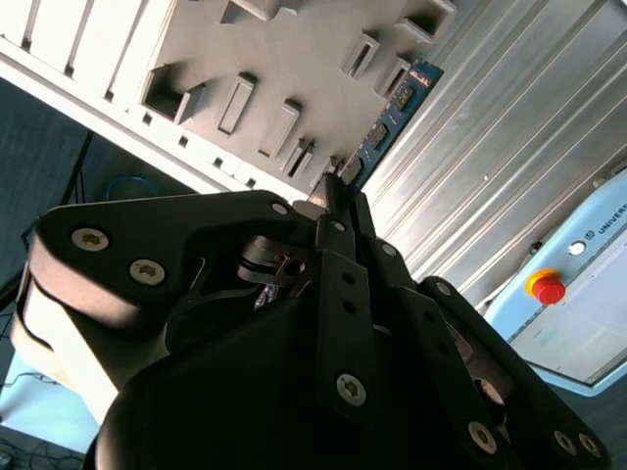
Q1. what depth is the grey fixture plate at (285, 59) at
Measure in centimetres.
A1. 34.4 centimetres.

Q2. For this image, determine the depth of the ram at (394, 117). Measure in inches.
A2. 5.9 inches.

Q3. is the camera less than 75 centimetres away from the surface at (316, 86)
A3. Yes.

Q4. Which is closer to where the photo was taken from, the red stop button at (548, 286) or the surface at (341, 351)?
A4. The surface at (341, 351).

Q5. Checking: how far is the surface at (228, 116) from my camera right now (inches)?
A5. 14.3 inches.

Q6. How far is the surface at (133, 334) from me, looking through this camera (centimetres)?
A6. 7.2 centimetres.

